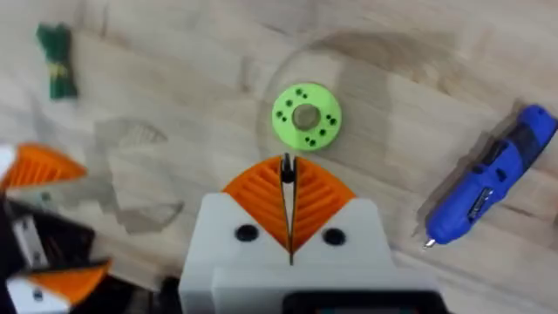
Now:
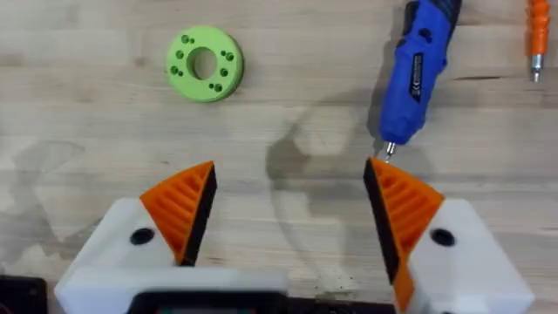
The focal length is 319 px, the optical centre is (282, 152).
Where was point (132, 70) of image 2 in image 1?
[236, 92]
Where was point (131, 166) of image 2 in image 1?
[205, 171]
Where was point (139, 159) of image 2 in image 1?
[215, 168]
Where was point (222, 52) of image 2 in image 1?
[328, 116]
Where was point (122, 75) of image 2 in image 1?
[225, 93]
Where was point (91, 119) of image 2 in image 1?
[182, 119]
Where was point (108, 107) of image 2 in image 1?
[202, 115]
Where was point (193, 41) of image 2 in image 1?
[305, 96]
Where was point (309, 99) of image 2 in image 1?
[381, 176]
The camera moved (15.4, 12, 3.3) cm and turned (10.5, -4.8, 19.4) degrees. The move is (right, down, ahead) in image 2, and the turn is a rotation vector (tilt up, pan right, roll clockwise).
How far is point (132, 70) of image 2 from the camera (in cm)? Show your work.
In image 1: (236, 92)
Lens distortion: small
Corrected for the turn = (236, 92) rotated by (-10.5, 4.8, -19.4) degrees = (256, 164)
Disparity in x = 256 - 132 = 124 px
Pixels from centre = 256 - 282 = -26 px
Depth = (focal length × move right - pixels from centre × move ahead) / disparity = (319 × 15.4 - (-26) × 3.3) / 124 = (4912.6 - (-85.8)) / 124 = 4998.4 / 124 = 40.3 cm
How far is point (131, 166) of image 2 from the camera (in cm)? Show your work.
In image 1: (205, 171)
Lens distortion: small
Corrected for the turn = (205, 171) rotated by (-10.5, 4.8, -19.4) degrees = (251, 250)
Disparity in x = 251 - 131 = 120 px
Pixels from centre = 251 - 282 = -31 px
Depth = (focal length × move right - pixels from centre × move ahead) / disparity = (319 × 15.4 - (-31) × 3.3) / 120 = (4912.6 - (-102.3)) / 120 = 5014.9 / 120 = 41.8 cm
